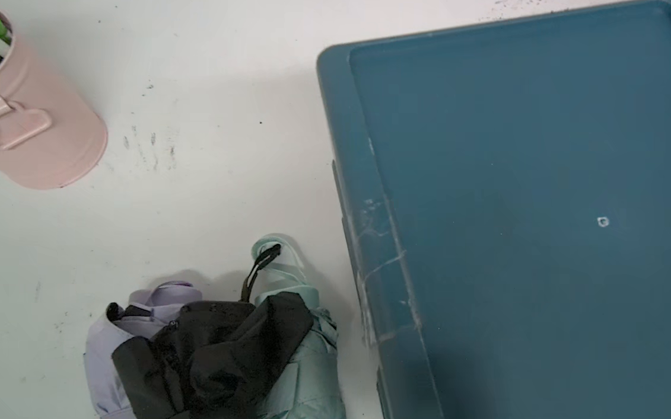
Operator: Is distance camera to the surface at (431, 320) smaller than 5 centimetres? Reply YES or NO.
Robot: NO
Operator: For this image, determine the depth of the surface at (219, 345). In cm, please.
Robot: 27.5
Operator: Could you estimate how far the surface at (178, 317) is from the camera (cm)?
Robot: 31.9
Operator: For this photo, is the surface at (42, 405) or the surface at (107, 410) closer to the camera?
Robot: surface at (107, 410)
